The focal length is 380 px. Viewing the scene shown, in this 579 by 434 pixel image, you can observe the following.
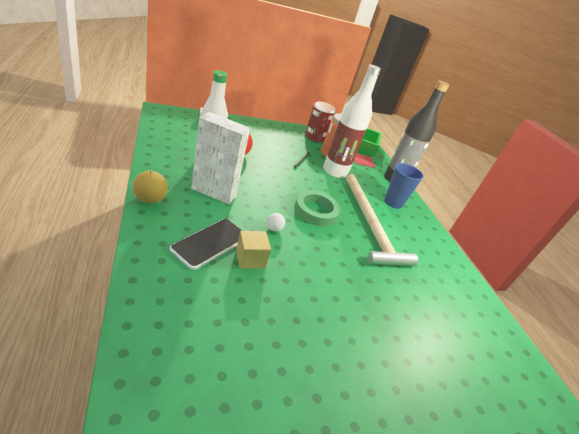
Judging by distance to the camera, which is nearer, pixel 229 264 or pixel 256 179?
pixel 229 264

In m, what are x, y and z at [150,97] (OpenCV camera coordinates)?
(-0.536, -0.461, 1.457)

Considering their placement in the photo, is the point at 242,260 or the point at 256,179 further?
the point at 256,179

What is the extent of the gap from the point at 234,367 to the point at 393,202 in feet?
2.080

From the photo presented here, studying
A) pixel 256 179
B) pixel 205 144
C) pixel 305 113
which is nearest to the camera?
pixel 205 144

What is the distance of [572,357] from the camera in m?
1.631

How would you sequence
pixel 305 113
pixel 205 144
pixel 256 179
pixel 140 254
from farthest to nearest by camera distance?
pixel 305 113
pixel 256 179
pixel 205 144
pixel 140 254

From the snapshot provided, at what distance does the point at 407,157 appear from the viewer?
1.071m

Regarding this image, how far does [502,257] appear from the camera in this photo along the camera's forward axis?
1824 mm

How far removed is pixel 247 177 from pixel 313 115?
356mm

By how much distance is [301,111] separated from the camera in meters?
1.631

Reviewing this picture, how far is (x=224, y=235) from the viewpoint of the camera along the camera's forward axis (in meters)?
0.759

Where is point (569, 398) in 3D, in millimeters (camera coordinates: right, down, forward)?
(493, 319, 667)

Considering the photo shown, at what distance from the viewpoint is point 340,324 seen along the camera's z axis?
66.8cm

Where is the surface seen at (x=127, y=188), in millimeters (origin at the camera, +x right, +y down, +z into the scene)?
(-346, -61, 810)

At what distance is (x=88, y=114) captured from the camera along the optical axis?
2190 millimetres

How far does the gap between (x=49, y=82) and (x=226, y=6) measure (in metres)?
1.670

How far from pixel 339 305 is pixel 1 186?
1583mm

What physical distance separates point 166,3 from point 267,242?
1.018 metres

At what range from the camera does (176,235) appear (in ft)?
2.419

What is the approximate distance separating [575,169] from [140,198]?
5.398 feet

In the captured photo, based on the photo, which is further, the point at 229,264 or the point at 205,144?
the point at 205,144

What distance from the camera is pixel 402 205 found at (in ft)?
3.344
